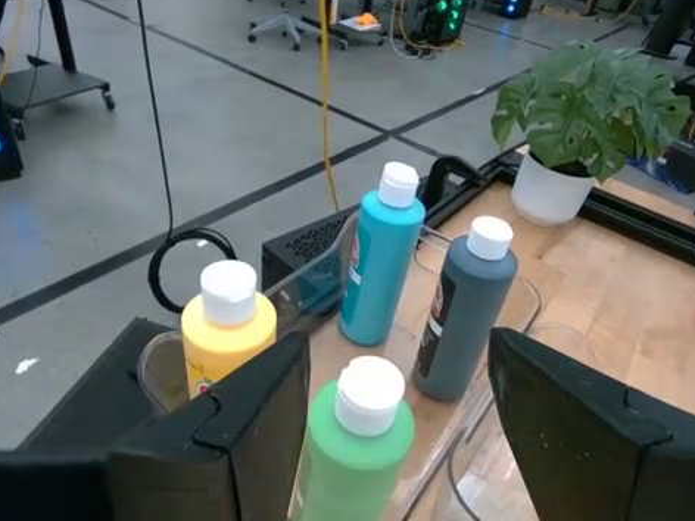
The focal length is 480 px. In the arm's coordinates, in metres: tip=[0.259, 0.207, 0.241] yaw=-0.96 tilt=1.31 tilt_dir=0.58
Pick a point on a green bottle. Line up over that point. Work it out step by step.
Green bottle: pixel (364, 426)
Going straight down, the gripper lands: below the image
Error right in the image ≈ 0.007 m
Error up in the image ≈ 0.043 m
Image right, in the arm's axes = (cos(yaw), sin(yaw)) = (cos(-0.96), sin(-0.96)) = (0.574, -0.819)
Image up, in the arm's axes = (-sin(yaw), cos(yaw)) = (0.819, 0.574)
Move = error right × image right + error up × image up = 0.007 × (0.574, -0.819) + 0.043 × (0.819, 0.574) = (0.039, 0.019) m
Target = tip + move = (0.259, 0.207) + (0.039, 0.019) = (0.298, 0.226) m
Length of the move = √(0.039² + 0.019²) = 0.043 m
Lined up before moving (within 0.02 m)? 0.043 ≥ 0.02, so no
